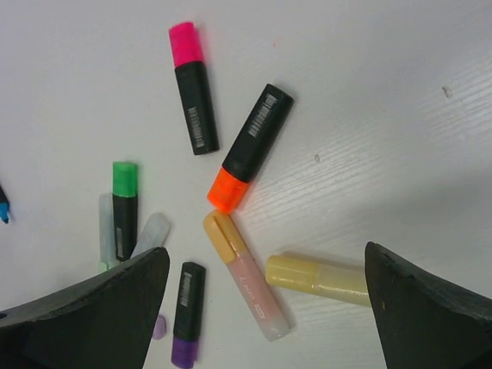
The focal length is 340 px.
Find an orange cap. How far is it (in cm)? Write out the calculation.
Pixel: (227, 193)
Edges: (213, 184), (239, 200)
Apparent span = sqrt((239 - 213)^2 + (200 - 184)^2) = 31 px
Actual span: about 2.5 cm
Depth = focal length * actual span / apparent span = 340 * 2.5 / 31 = 27.4 cm
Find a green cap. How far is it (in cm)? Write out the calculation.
Pixel: (125, 171)
Edges: (125, 162), (125, 197)
Apparent span = 197 - 162 = 35 px
Actual span: about 3.4 cm
Depth = focal length * actual span / apparent span = 340 * 3.4 / 35 = 33.0 cm
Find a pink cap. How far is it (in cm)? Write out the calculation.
Pixel: (184, 39)
Edges: (180, 24), (189, 62)
Apparent span = sqrt((189 - 180)^2 + (62 - 24)^2) = 39 px
Actual span: about 3.1 cm
Depth = focal length * actual span / apparent span = 340 * 3.1 / 39 = 27.0 cm
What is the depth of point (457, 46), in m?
0.20
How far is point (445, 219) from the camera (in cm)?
21.2
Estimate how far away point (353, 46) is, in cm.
22.4
